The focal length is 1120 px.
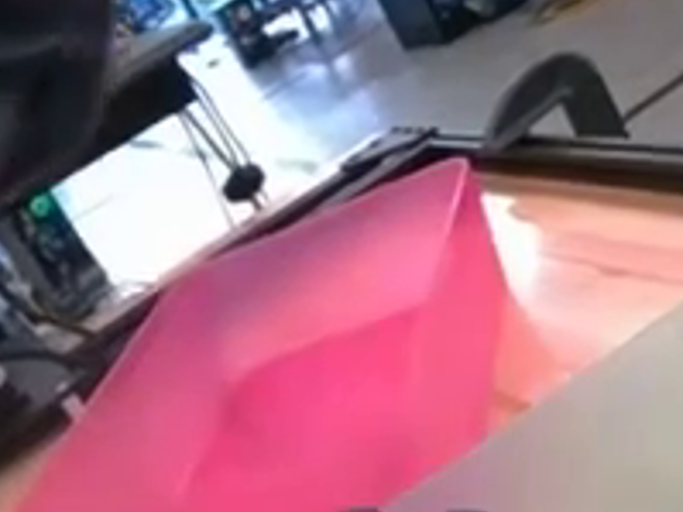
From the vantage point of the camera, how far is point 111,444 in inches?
20.09

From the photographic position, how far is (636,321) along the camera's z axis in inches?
19.20

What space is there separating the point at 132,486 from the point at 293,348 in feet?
0.468

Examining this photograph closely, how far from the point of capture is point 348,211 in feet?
1.958

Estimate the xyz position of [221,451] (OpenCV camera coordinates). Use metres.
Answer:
(-0.062, 0.102, 0.568)

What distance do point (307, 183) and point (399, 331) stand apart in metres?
0.291

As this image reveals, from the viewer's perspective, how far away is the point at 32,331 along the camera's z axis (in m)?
0.791

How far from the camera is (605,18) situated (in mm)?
4025

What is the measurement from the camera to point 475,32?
472.4cm

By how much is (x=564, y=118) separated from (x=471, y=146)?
0.065 m

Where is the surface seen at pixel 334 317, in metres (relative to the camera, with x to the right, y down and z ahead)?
(-0.004, 0.035, 0.614)

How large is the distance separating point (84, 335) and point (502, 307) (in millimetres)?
347

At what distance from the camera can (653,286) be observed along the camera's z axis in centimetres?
50.9

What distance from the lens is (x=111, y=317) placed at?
0.791 meters

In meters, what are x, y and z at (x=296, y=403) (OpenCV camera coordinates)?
(-0.023, 0.077, 0.574)

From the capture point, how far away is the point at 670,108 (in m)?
2.978
